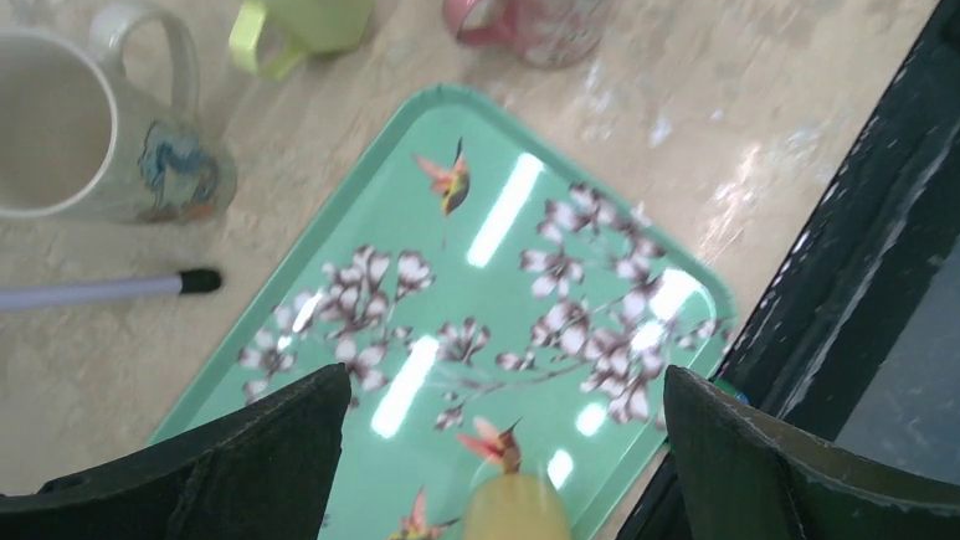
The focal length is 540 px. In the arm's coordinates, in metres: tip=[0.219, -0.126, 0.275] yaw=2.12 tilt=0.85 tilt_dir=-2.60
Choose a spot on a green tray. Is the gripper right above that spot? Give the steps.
Green tray: pixel (506, 307)
Going straight down, the gripper lands at: (516, 323)
Gap right in the image ≈ -0.008 m
Gap up in the image ≈ 0.012 m
Image right, in the arm's axes = (cos(yaw), sin(yaw)) = (cos(2.12), sin(2.12)) = (-0.522, 0.853)
Image up, in the arm's axes = (-sin(yaw), cos(yaw)) = (-0.853, -0.522)
Move = gap right × image right + gap up × image up = -0.008 × (-0.522, 0.853) + 0.012 × (-0.853, -0.522) = (-0.006, -0.013) m
Goal = tip + move = (0.219, -0.126) + (-0.006, -0.013) = (0.213, -0.139) m
Length of the move = √((-0.006)² + (-0.013)²) = 0.014 m
Lined up (within 0.02 m)? 0.014 < 0.02, so yes
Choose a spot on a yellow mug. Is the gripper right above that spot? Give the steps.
Yellow mug: pixel (319, 15)
Going straight down, the gripper lands at: (516, 323)
Gap right in the image ≈ -0.123 m
Gap up in the image ≈ 0.195 m
Image right, in the arm's axes = (cos(yaw), sin(yaw)) = (cos(2.12), sin(2.12)) = (-0.522, 0.853)
Image up, in the arm's axes = (-sin(yaw), cos(yaw)) = (-0.853, -0.522)
Move = gap right × image right + gap up × image up = -0.123 × (-0.522, 0.853) + 0.195 × (-0.853, -0.522) = (-0.102, -0.207) m
Goal = tip + move = (0.219, -0.126) + (-0.102, -0.207) = (0.117, -0.333) m
Length of the move = √((-0.102)² + (-0.207)²) = 0.231 m
Lined up (within 0.02 m)? 0.231 ≥ 0.02, so no
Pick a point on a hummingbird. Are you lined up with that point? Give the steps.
Hummingbird: pixel (494, 446)
Going straight down, the gripper lands at: (516, 323)
Gap right in the image ≈ -0.015 m
Gap up in the image ≈ -0.095 m
Image right, in the arm's axes = (cos(yaw), sin(yaw)) = (cos(2.12), sin(2.12)) = (-0.522, 0.853)
Image up, in the arm's axes = (-sin(yaw), cos(yaw)) = (-0.853, -0.522)
Move = gap right × image right + gap up × image up = -0.015 × (-0.522, 0.853) + (-0.095) × (-0.853, -0.522) = (0.089, 0.037) m
Goal = tip + move = (0.219, -0.126) + (0.089, 0.037) = (0.308, -0.089) m
Length of the move = √(0.089² + 0.037²) = 0.096 m
Lined up (within 0.02 m)? 0.096 ≥ 0.02, so no
